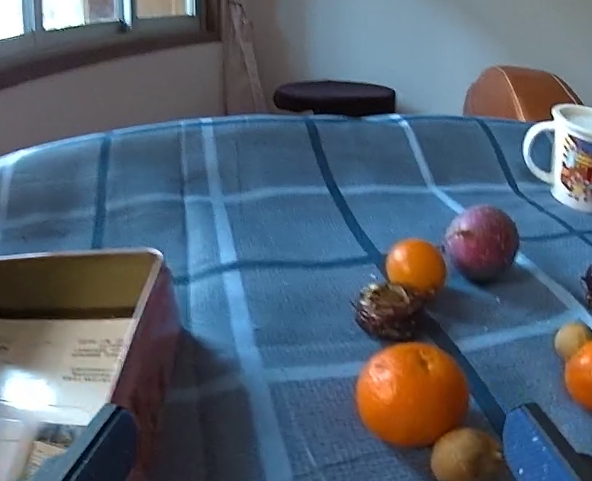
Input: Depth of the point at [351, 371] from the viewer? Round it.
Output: The range from the camera to the point at [351, 371] is 21 cm.
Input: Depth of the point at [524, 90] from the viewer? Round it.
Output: The range from the camera to the point at [524, 90] is 123 cm.
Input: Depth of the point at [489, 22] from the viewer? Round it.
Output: The range from the camera to the point at [489, 22] is 206 cm.
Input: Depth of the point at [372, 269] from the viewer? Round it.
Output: The range from the camera to the point at [372, 269] is 30 cm.
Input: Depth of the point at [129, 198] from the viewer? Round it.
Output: The range from the camera to the point at [129, 198] is 36 cm.
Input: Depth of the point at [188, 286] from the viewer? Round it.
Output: The range from the camera to the point at [188, 286] is 28 cm.
